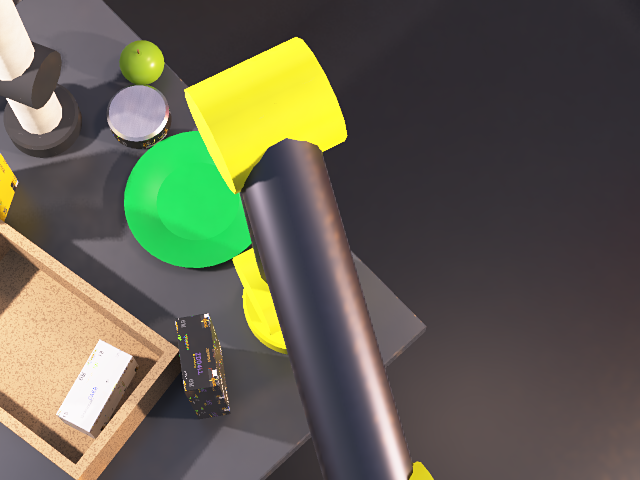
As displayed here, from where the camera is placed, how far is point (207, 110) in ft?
3.946

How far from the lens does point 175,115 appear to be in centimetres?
187.3

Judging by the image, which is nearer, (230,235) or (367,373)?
(367,373)

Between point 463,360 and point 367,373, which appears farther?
point 463,360

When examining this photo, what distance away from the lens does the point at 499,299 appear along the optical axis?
2732mm

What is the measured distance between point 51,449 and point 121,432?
0.088m

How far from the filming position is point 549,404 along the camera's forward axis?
2660 millimetres

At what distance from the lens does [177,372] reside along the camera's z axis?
1744 millimetres

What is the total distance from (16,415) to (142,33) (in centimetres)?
137.8

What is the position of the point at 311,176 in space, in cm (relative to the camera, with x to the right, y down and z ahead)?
(-0.8, -5.7, 121.9)

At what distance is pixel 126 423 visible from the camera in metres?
1.678

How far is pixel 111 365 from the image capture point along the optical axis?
170.0 centimetres

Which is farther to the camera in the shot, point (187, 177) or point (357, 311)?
point (187, 177)

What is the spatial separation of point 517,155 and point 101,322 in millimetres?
1297

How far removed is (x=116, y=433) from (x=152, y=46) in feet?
1.758

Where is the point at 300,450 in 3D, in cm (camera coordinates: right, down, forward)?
(-3.8, 40.9, 264.1)

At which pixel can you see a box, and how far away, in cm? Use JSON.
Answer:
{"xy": [202, 366], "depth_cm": 159.2}

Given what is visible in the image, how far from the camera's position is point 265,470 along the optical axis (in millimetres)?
1712
